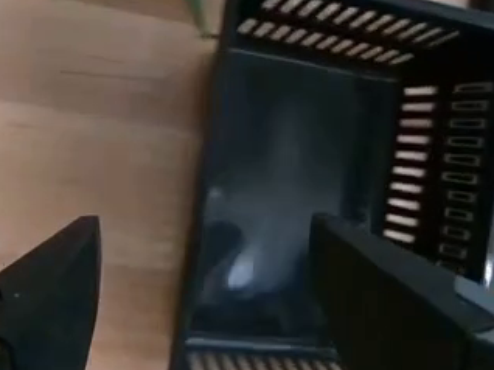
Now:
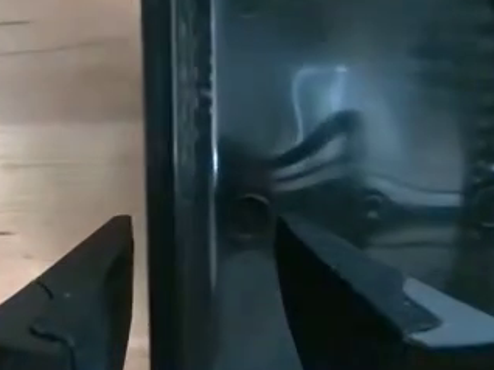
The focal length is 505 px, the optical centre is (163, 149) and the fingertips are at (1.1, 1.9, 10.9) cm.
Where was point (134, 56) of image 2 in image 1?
[171, 93]
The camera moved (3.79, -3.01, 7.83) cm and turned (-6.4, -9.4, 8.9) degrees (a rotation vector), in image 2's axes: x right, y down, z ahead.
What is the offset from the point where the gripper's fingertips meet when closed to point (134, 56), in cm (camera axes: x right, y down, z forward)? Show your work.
Match in image 1: (171, 93)
Lens distortion: small
With the camera's turn undone = (171, 93) rotated by (6.4, 9.4, -8.9) degrees = (242, 27)
Disparity in x = 242 - 134 = 108 px
Pixels from centre = 242 - 163 = 79 px
Depth = (focal length · move right - pixels from centre · move ahead) / disparity = (505 · 3.79 - 79 · 7.83) / 108 = (1913.95 - 618.57) / 108 = 1295.38 / 108 = 12.0 cm
Right of the camera = (x - centre x) · depth / focal length = (134 - 163) · 12.0 / 505 = -0.7 cm
Down from the camera = (y - centre y) · depth / focal length = (56 - 149) · 12.0 / 505 = -2.2 cm
Offset = (right, down, depth) - fingertips = (-0.7, -2.2, 12.0) - (1.1, 1.9, 10.9) = (-1.8, -4.1, 1.1) cm
Between the fingers? no
